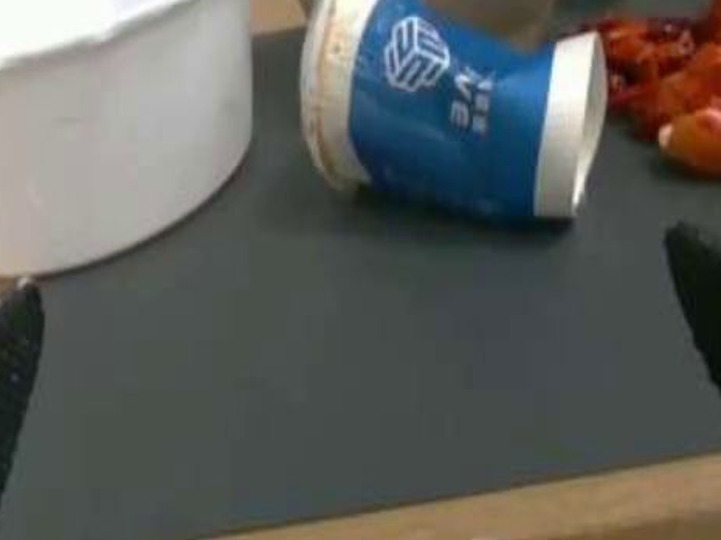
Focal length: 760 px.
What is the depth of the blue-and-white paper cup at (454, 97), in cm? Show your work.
True size ≈ 13.1 cm
Edge pixels: (303, 51), (598, 141)
Apparent size = √((598 - 303)² + (141 - 51)²) = 308 px
Depth = focal length × true size / apparent size = 760 × 13.1 / 308 = 32.3 cm
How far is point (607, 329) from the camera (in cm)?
26.7
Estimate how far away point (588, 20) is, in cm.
48.7
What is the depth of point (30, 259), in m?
0.37
